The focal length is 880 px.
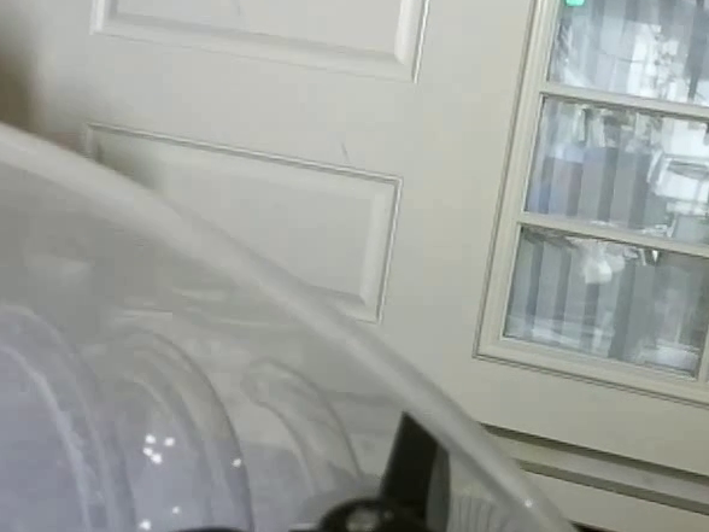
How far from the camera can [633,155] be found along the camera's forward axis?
1.224m

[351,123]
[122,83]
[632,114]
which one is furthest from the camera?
[122,83]

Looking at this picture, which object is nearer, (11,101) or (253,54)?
(253,54)

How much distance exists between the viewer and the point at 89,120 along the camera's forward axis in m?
1.579

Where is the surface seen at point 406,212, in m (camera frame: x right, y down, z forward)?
(0.080, -0.079, 1.341)

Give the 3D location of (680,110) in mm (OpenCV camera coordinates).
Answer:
(451, -219, 1188)

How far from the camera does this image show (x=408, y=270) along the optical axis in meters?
1.355

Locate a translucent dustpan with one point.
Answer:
[48,424]

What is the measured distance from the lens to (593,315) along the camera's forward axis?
1.270m

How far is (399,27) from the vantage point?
51.75 inches

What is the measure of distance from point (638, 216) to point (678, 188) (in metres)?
0.068

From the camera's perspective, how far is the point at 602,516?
52.11 inches

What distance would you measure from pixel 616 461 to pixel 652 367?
164 millimetres

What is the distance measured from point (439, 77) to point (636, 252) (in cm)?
38.1

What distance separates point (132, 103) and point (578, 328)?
31.76 inches

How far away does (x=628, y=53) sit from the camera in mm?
1213

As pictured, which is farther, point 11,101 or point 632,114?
point 11,101

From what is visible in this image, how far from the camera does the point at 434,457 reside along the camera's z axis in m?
0.133
